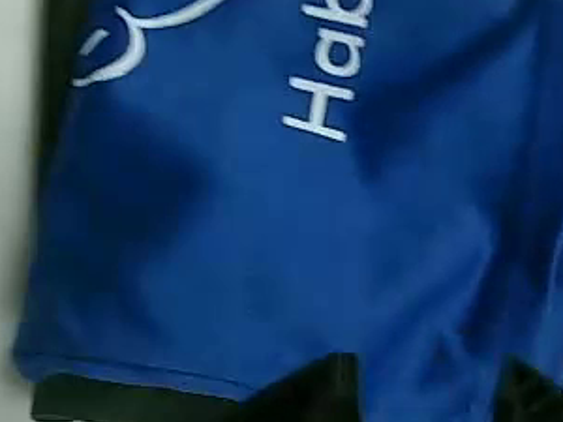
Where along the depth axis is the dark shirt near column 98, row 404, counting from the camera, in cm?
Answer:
The dark shirt near column 98, row 404 lies at roughly 24.4 cm from the camera.
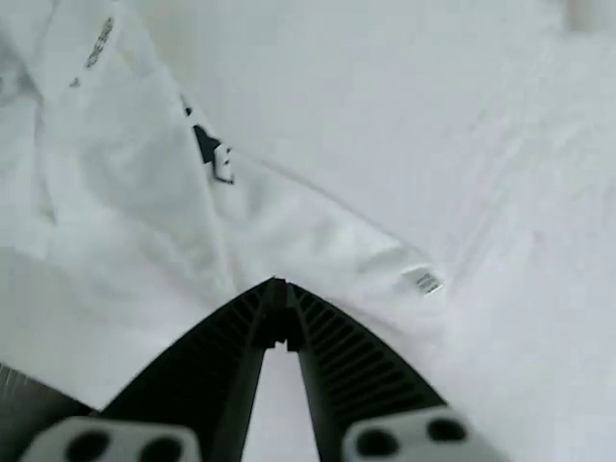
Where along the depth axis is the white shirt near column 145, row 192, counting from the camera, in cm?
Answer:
The white shirt near column 145, row 192 lies at roughly 23.9 cm from the camera.
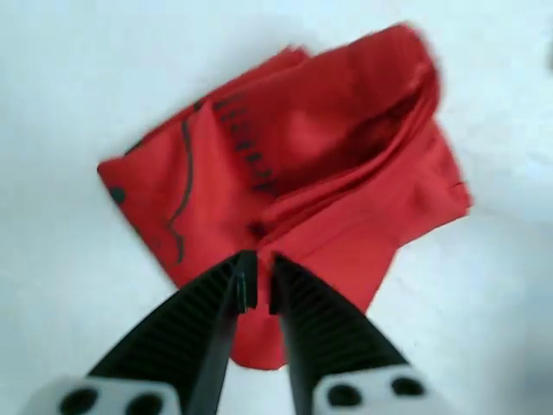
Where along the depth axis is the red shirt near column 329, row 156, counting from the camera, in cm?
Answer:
The red shirt near column 329, row 156 lies at roughly 18.3 cm from the camera.
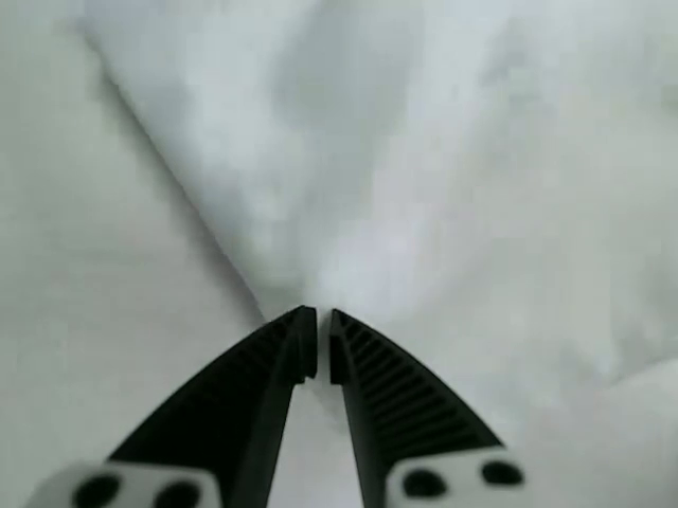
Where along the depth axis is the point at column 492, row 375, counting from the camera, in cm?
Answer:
The point at column 492, row 375 lies at roughly 15.2 cm from the camera.
